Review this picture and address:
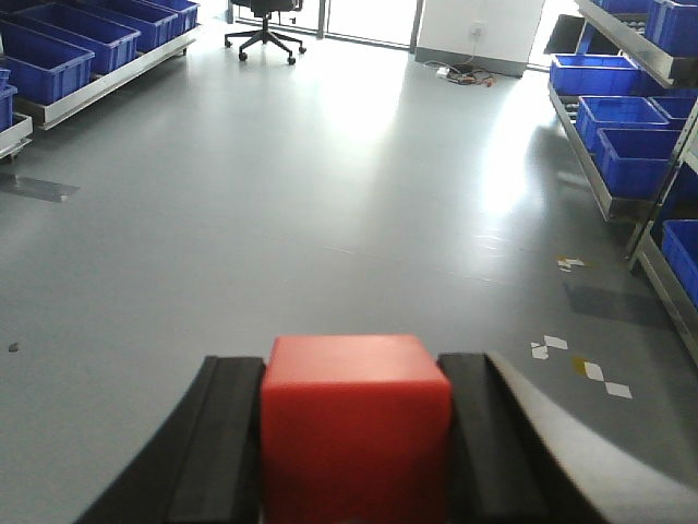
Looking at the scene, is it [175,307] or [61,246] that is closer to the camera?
[175,307]

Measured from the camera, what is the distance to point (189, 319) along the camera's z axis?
5.264ft

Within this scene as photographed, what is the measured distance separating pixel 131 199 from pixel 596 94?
2747 mm

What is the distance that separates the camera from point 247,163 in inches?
99.87

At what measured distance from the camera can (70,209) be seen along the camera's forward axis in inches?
80.08

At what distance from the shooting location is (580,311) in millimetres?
1857

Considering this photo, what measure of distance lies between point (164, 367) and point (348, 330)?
1.756ft

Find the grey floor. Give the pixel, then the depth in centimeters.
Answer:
[327, 195], 236.3 centimeters

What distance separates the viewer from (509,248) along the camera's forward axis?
2162 millimetres

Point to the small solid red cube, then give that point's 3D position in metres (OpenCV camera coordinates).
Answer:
(356, 425), at (0.001, 0.031, 0.091)

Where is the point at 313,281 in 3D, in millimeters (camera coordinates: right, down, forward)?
(-120, 129, 1833)

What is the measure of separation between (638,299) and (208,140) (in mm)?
2022

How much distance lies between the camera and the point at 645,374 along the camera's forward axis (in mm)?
1631

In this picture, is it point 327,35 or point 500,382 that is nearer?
point 500,382

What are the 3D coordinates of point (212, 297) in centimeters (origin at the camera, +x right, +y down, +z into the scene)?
(-42.9, 17.1, 169.6)

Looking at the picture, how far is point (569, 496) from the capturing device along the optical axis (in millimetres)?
71

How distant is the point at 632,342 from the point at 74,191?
2095mm

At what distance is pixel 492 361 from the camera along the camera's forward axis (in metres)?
0.105

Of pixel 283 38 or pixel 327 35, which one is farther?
pixel 327 35
